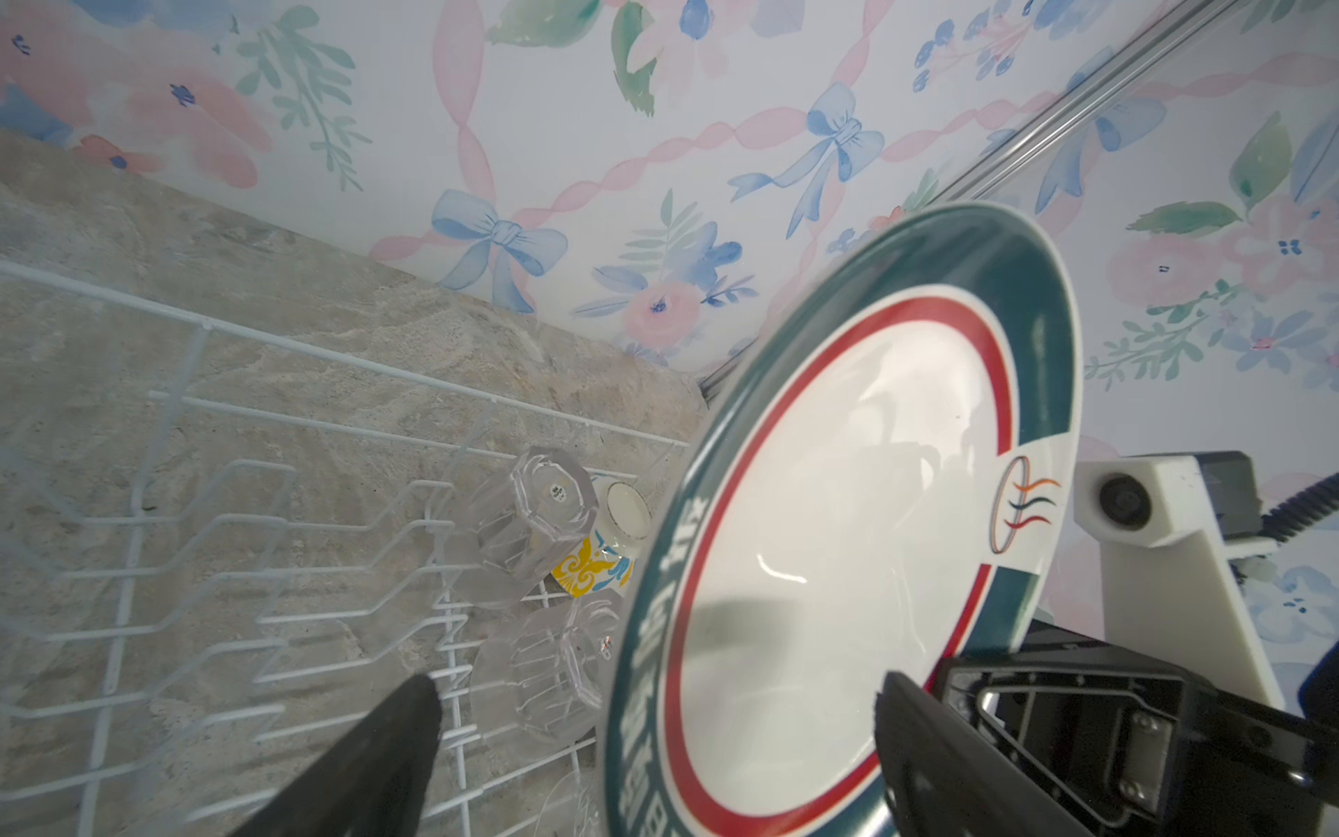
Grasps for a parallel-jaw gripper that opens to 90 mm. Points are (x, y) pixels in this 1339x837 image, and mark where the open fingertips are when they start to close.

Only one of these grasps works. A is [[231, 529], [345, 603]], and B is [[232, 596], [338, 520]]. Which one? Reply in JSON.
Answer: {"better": "A", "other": "slips"}

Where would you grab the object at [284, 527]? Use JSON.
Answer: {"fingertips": [[241, 543], [342, 585]]}

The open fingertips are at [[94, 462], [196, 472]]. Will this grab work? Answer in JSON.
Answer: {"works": true}

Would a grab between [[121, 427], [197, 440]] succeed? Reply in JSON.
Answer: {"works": true}

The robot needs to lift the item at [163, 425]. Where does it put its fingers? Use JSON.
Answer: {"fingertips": [[114, 446], [186, 462]]}

